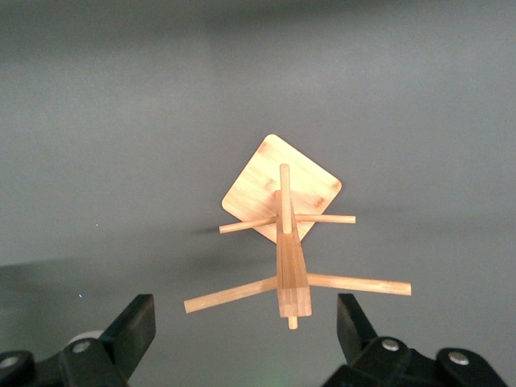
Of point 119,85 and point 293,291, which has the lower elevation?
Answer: Point 119,85.
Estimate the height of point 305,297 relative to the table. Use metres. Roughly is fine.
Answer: 0.34m.
